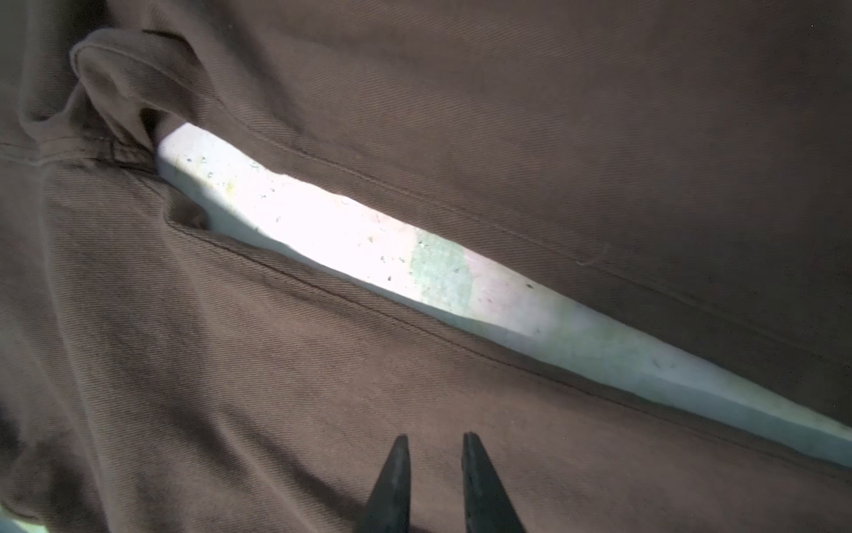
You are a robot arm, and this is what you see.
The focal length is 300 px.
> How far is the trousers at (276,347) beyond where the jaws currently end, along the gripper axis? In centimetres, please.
7.6 cm.
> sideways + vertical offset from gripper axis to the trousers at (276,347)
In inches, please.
3.4 in left / 1.0 in down.
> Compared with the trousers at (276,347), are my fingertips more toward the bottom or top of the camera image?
Bottom.
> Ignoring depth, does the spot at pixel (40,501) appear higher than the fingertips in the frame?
No.
